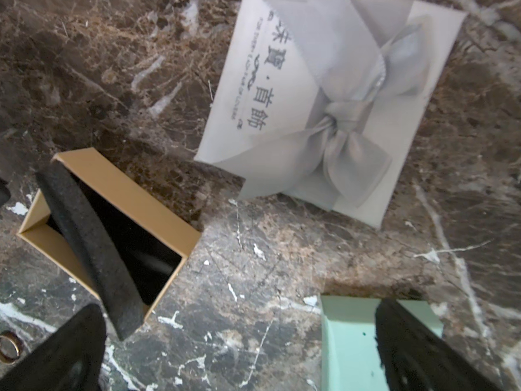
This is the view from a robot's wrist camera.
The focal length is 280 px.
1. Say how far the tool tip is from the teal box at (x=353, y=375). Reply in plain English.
The Euclidean distance from the gripper fingertips to the teal box at (x=353, y=375) is 78 mm.
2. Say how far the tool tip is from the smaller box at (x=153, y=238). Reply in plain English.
The Euclidean distance from the gripper fingertips to the smaller box at (x=153, y=238) is 58 mm.
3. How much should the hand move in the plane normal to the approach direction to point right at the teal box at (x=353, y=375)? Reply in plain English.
The alignment correction needed for the teal box at (x=353, y=375) in the gripper frame is 53 mm right and 55 mm down.
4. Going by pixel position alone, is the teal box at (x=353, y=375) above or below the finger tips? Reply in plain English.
The teal box at (x=353, y=375) appears below the finger tips in the image.
